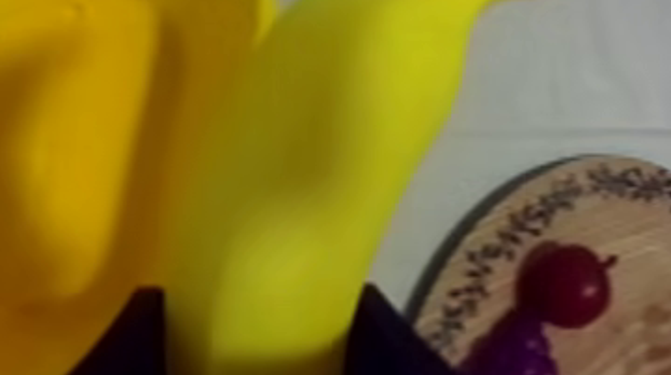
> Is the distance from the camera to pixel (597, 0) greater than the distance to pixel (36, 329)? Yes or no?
yes
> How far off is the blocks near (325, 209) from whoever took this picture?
No blocks in view, so I can't say.
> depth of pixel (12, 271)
About 347 mm.
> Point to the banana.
(343, 172)
